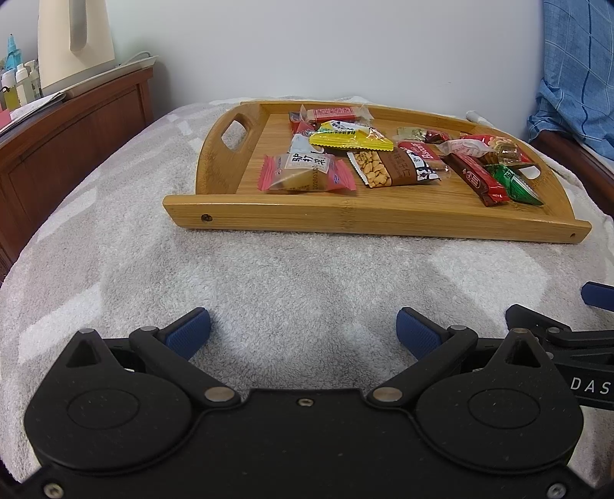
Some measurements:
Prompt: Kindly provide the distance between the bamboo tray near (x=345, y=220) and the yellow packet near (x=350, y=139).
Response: 104 mm

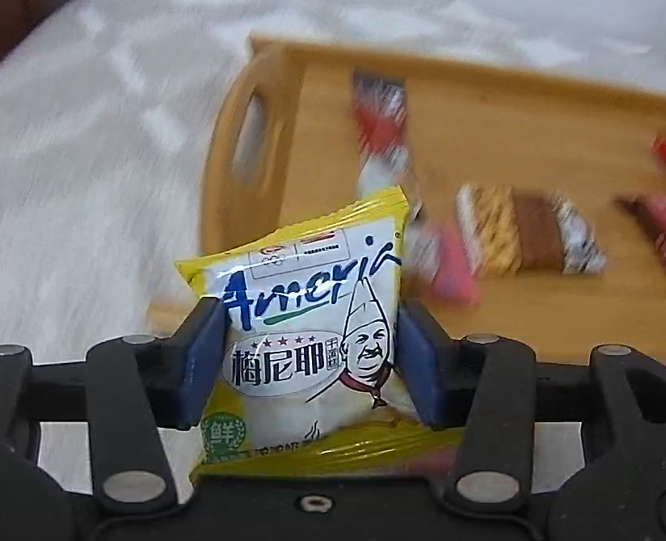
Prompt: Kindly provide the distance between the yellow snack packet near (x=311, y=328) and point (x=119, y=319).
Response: 139 mm

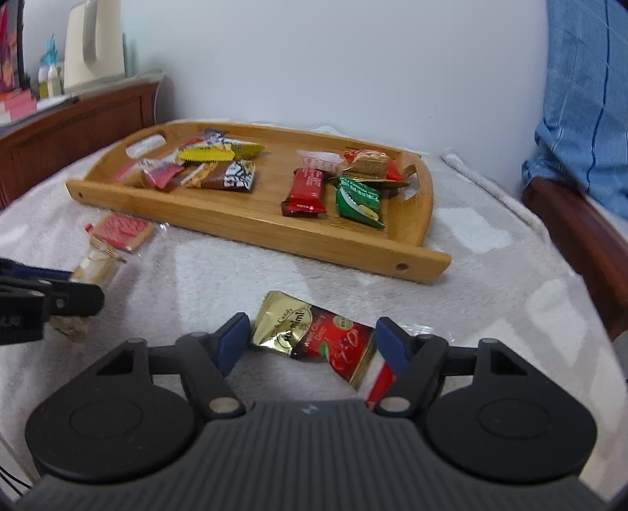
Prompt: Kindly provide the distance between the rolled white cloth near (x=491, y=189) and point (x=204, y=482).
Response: 492 mm

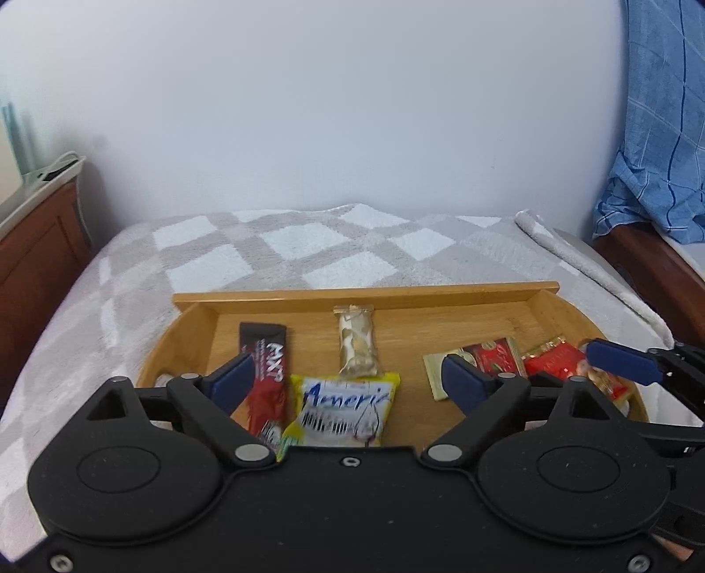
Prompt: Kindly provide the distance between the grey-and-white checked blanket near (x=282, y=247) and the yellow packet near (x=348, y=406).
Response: 243 mm

